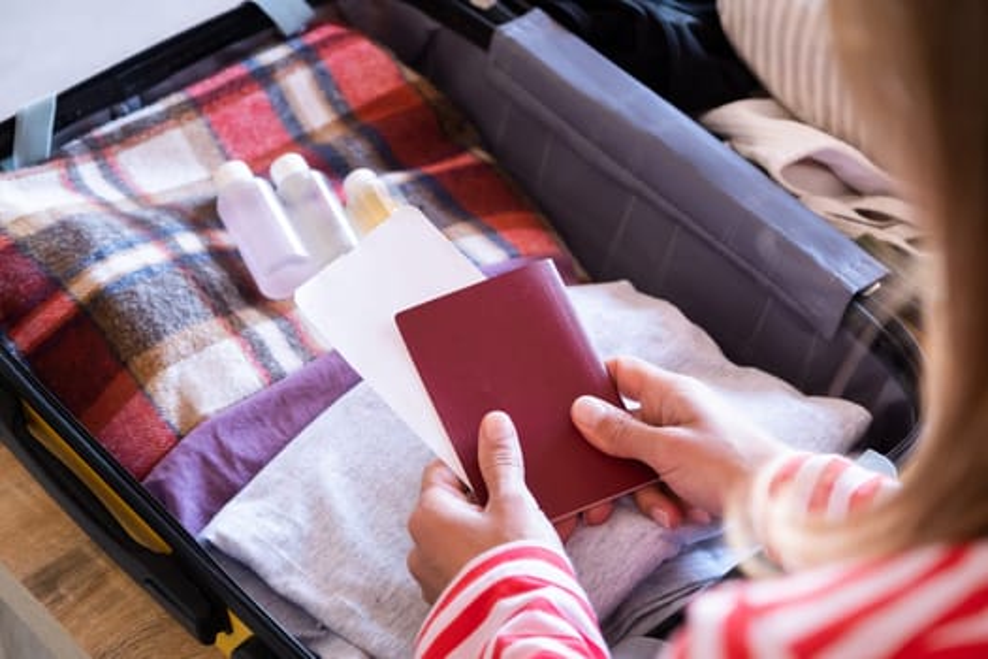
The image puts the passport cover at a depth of 89 cm.
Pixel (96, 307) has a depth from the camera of 94 cm.
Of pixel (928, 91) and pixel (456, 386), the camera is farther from pixel (456, 386).
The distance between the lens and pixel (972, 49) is 54 cm.
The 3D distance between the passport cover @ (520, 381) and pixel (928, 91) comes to 37 cm.
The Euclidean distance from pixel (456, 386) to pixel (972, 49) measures 40 cm.
